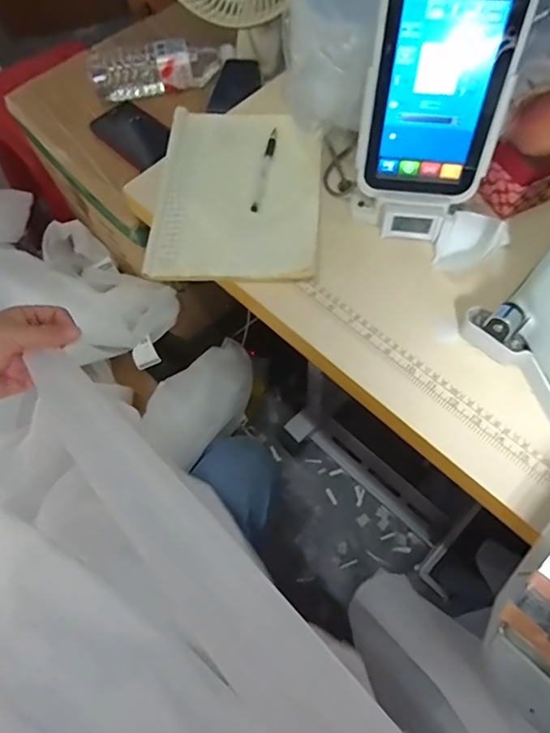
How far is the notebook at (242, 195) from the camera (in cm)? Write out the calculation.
Edge pixels: (157, 197), (319, 197)
Physical span ≈ 19.1 cm
Span in pixels = 319 − 157 = 162 px
Focal length ≈ 470 px
Depth = focal length × physical span / span in pixels = 470 × 19.1 / 162 = 55.4 cm
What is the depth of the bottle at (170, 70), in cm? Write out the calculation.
Edge pixels: (89, 75), (233, 52)
Physical span ≈ 22.6 cm
Span in pixels = √((233 − 89)² + (75 − 52)²) = 146 px
Depth = focal length × physical span / span in pixels = 470 × 22.6 / 146 = 72.8 cm
